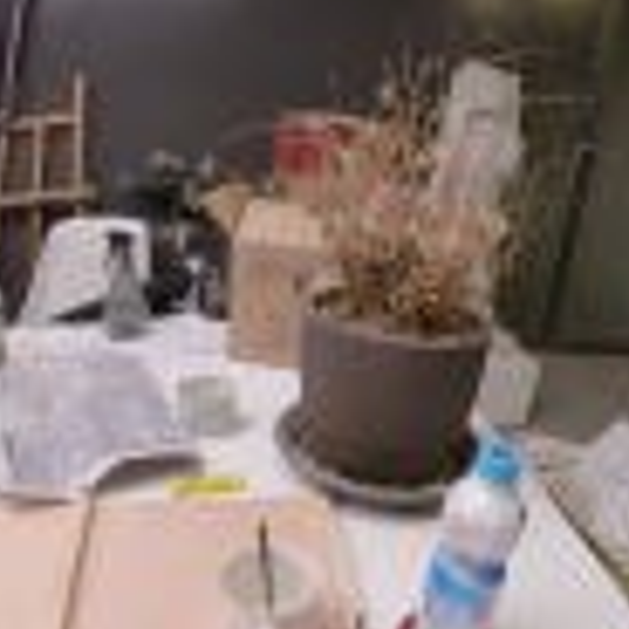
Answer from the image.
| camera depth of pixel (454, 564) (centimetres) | 40.7 |
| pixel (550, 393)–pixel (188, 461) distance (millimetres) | 2704 |
